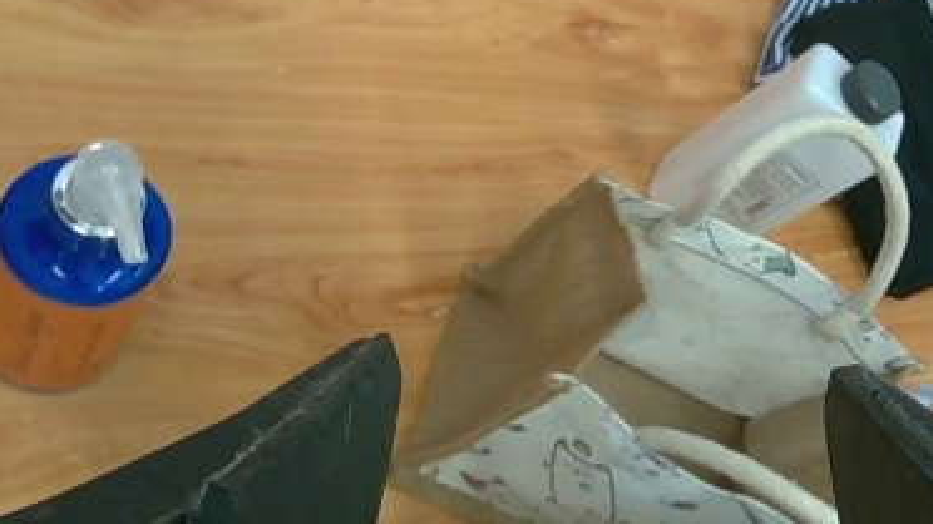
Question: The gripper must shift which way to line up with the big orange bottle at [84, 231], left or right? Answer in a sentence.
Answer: With the gripper as reference, the big orange bottle at [84, 231] sits to the left.

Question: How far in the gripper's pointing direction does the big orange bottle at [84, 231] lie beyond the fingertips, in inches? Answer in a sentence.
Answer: Moving straight along its axis, the tool tip reaches the level of the big orange bottle at [84, 231] after 4.7 inches.

